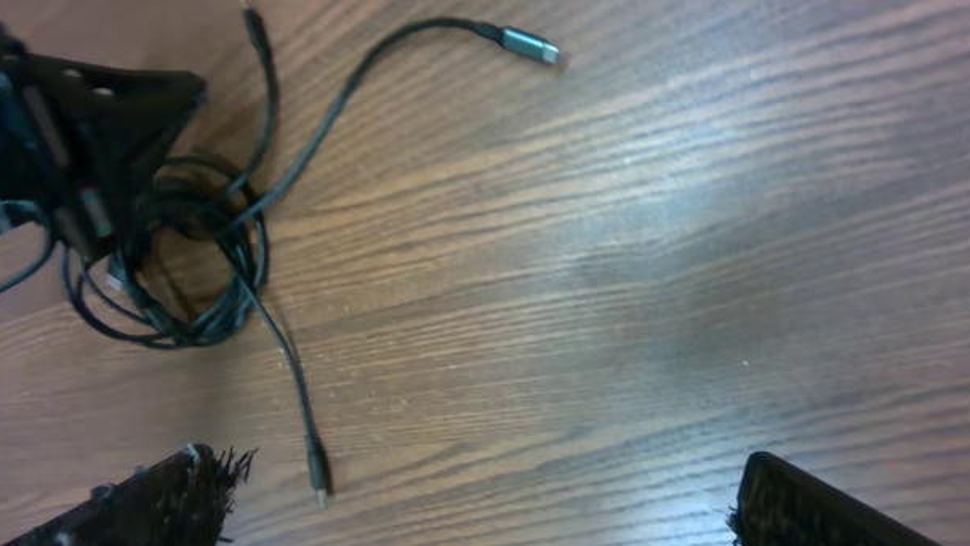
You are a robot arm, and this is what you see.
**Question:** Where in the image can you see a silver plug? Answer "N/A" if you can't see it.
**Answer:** [533, 45]

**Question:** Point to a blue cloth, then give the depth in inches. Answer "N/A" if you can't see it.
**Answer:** N/A

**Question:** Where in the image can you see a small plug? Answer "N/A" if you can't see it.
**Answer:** [316, 471]

